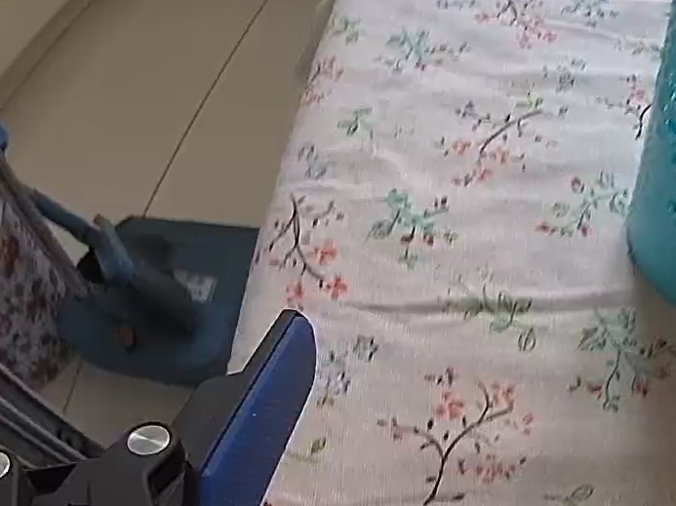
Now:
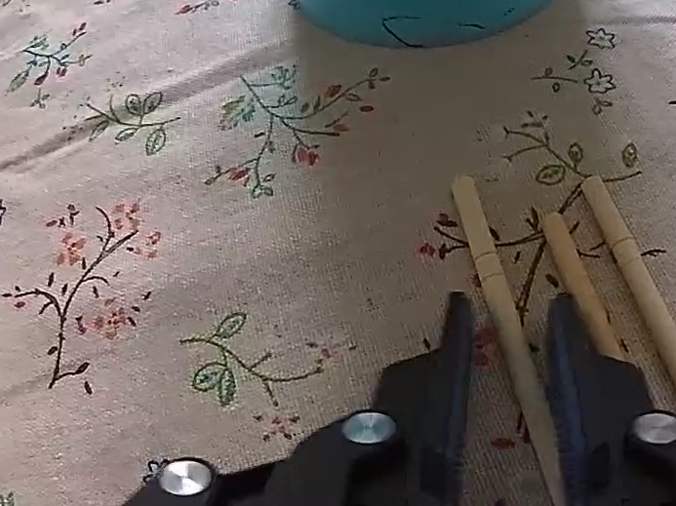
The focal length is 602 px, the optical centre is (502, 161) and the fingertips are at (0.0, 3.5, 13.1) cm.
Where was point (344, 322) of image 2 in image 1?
[655, 505]
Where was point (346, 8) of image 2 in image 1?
out of view
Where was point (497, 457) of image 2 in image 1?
out of view
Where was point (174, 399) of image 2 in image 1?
out of view
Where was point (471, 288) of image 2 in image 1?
out of view
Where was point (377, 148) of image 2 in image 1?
out of view
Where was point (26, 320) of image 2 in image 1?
[404, 449]
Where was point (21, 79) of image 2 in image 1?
[385, 230]
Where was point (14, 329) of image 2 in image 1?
[390, 452]
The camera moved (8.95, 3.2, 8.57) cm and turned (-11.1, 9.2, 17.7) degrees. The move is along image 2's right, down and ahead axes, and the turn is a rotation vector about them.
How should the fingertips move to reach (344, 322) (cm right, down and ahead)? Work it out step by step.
Same point in image 1: (655, 505)
Lens distortion: too large to triangulate
Depth by eye ≈ 13.0 cm
Right of the camera ≈ -3.6 cm
Down from the camera ≈ 3.7 cm
From the fingertips = (right, down, depth) - fingertips = (-3.6, 3.7, 13.0) - (0.0, 3.5, 13.1) = (-3.6, 0.2, -0.1) cm
Between the fingers? maybe
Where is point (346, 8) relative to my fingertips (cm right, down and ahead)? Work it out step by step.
Same point in image 1: out of view, so can't triangulate
Depth by eye ≈ 17.0 cm
Right of the camera ≈ -4.6 cm
Down from the camera ≈ -4.5 cm
From the fingertips = (right, down, depth) - fingertips = (-4.6, -4.5, 17.0) - (0.0, 3.5, 13.1) = (-4.6, -8.0, 3.9) cm
Between the fingers? no
